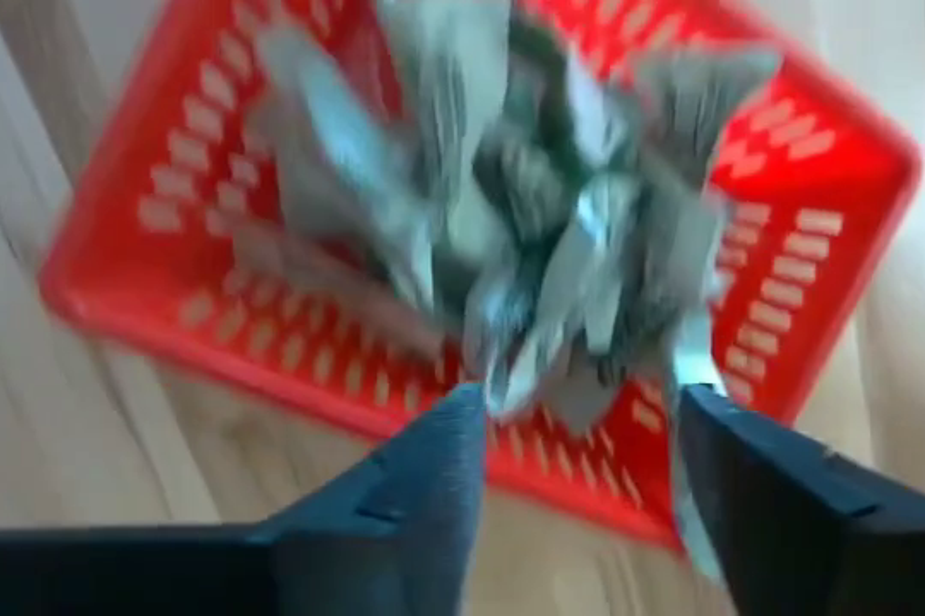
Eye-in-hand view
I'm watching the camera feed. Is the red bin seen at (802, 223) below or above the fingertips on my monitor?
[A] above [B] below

A

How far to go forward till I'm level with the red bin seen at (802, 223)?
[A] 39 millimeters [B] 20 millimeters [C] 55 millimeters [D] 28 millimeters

C

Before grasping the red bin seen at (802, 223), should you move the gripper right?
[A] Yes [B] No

A

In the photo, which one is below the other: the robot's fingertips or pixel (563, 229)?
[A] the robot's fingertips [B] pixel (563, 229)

A

